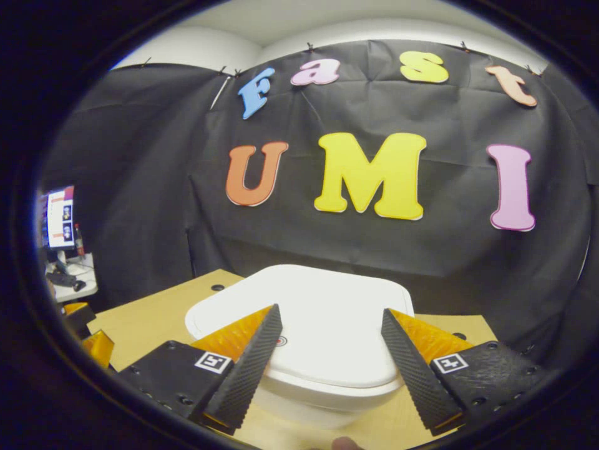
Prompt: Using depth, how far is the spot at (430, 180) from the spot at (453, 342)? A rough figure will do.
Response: around 531 mm

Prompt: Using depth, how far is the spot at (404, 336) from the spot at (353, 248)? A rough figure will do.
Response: around 515 mm

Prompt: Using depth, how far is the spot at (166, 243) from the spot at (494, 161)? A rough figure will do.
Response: around 1413 mm

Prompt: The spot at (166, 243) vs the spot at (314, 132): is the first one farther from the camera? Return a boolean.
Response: true

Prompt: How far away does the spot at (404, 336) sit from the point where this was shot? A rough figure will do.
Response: around 91 mm

